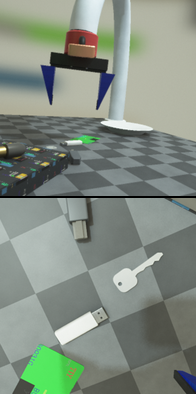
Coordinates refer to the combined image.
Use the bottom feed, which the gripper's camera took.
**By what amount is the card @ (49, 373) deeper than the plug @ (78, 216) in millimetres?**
37

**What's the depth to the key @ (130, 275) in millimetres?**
194

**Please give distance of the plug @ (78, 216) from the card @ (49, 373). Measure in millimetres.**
158

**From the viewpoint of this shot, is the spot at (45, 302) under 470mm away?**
Yes

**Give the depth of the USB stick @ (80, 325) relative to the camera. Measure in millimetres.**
192

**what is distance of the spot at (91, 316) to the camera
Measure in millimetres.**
192

